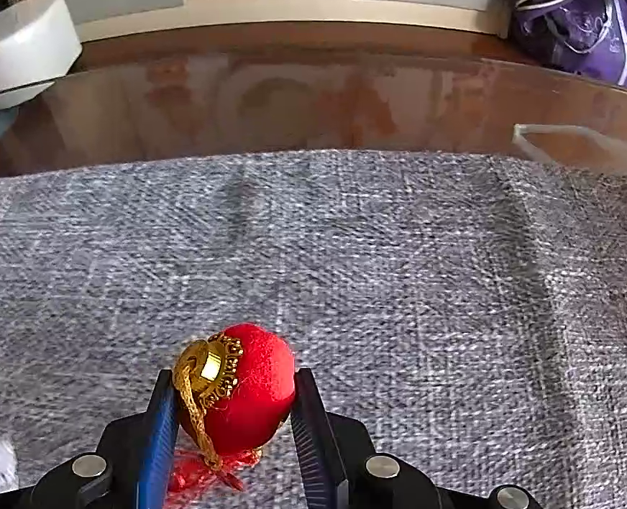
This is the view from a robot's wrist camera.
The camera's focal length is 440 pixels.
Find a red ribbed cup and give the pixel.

I don't see any red ribbed cup in this image.

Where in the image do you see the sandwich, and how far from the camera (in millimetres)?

I can't see the sandwich here.

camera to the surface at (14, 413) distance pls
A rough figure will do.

I'd say 136 millimetres.

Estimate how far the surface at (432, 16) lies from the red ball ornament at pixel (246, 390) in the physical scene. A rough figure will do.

Just about 1342 millimetres.

